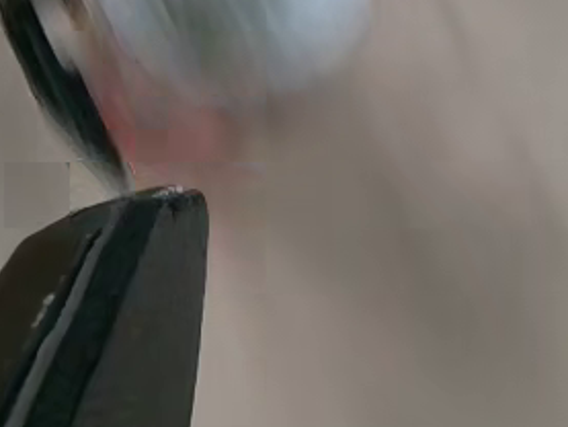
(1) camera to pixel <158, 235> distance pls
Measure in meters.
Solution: Approximately 0.083m.
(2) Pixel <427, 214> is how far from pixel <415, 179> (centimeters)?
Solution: Roughly 1.7cm.
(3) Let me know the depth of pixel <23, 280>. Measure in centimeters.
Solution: The camera is 7.3cm from pixel <23, 280>.
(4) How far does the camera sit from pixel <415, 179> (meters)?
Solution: Pixel <415, 179> sits about 0.314m away.
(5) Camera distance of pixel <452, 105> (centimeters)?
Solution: About 33.5cm.
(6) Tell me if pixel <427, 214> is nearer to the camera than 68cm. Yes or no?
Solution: yes
